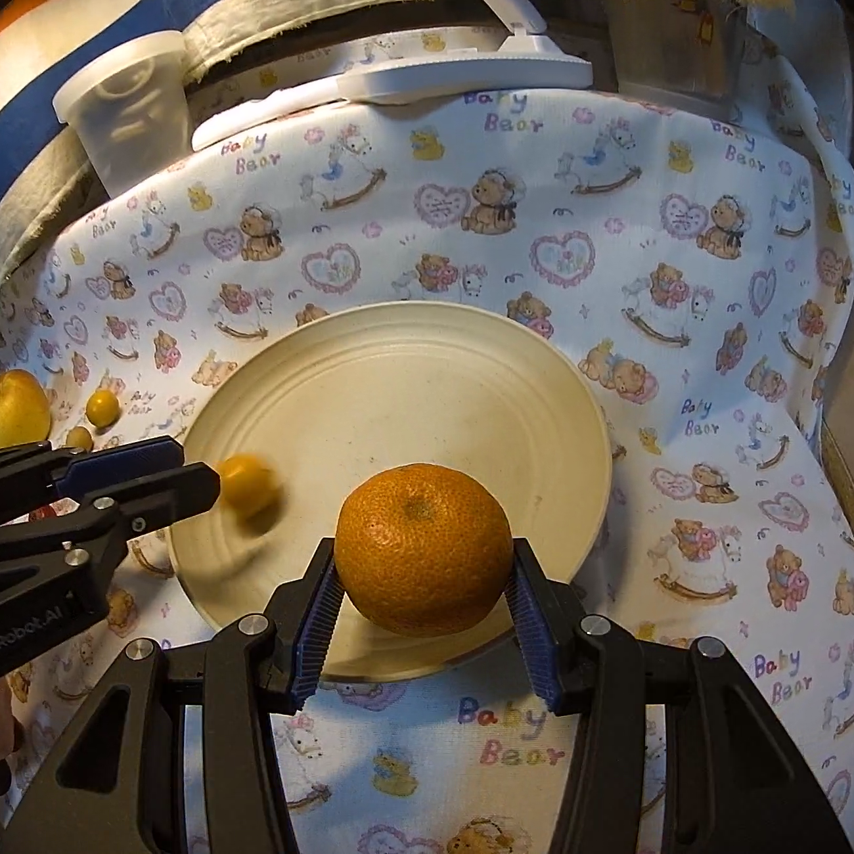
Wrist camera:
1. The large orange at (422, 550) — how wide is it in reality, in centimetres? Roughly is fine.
Maybe 5 cm.
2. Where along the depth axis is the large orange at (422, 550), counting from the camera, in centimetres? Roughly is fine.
Looks like 9 cm.
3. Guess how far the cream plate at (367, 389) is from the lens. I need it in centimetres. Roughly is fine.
Roughly 21 cm from the viewpoint.
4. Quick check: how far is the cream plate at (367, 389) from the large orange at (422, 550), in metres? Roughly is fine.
That's roughly 0.13 m.
